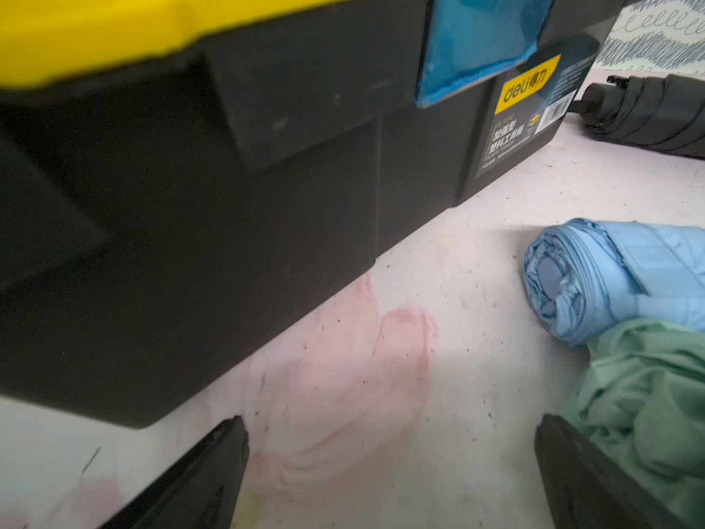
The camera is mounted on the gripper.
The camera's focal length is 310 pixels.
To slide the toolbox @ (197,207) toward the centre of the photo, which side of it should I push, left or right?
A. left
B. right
A.

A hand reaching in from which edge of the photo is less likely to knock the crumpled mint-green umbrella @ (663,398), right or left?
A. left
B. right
A.

